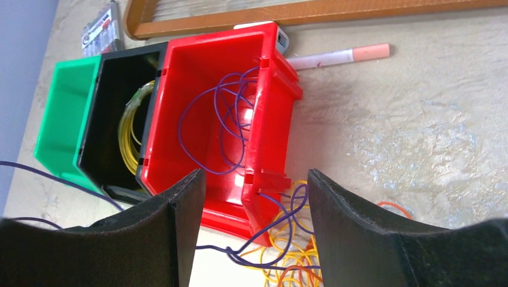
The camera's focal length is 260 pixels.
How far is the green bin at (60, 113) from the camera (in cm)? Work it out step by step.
True span ≈ 17.0 cm
Edge pixels: (66, 61), (68, 180)
Span in pixels = √((68 - 66)² + (180 - 61)²) = 119 px
Depth = focal length × true span / span in pixels = 260 × 17.0 / 119 = 37.1 cm
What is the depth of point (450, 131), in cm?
19.9
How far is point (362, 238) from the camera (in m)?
0.07
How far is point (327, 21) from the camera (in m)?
0.26
